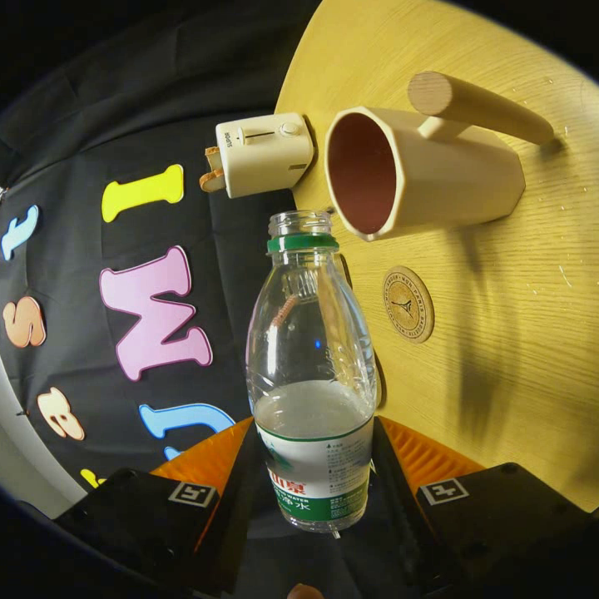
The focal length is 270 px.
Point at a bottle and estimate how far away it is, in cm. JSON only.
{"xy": [311, 364], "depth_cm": 10.3}
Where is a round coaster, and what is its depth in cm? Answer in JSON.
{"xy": [408, 300], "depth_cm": 29.0}
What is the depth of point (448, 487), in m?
0.06
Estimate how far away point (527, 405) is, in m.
0.16
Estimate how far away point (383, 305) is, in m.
0.35
